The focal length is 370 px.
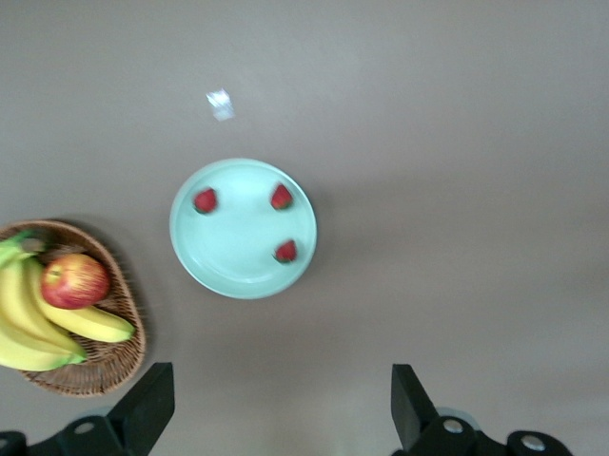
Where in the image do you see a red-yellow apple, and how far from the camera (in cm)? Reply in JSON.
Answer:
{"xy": [74, 281], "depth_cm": 47.8}

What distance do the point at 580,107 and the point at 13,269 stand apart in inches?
31.08

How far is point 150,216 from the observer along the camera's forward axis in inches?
20.49

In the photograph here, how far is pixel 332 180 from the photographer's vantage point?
1.701ft

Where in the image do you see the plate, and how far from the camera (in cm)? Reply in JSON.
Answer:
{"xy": [238, 252], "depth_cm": 53.5}

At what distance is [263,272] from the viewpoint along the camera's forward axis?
54.3 cm

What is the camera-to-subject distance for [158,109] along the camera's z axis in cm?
48.2

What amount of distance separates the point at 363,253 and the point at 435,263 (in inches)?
4.47

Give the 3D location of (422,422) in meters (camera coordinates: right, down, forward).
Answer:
(0.036, 0.059, 0.113)

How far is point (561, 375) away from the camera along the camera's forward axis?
62.5 cm

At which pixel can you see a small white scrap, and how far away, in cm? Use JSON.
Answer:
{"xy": [220, 104], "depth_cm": 48.4}

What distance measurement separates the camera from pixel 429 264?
561 millimetres

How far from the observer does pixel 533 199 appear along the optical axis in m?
0.540

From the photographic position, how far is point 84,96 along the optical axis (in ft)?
1.551

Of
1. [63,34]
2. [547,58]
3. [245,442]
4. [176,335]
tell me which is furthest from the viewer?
[245,442]

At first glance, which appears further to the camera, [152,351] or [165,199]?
[152,351]

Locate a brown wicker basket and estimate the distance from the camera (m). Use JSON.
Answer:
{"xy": [105, 366], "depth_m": 0.571}

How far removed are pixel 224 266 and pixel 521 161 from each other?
0.454 metres

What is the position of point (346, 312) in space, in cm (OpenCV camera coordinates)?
(6.1, 12.5, 57.6)

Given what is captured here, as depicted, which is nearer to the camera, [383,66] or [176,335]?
[383,66]

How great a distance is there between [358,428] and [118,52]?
684mm
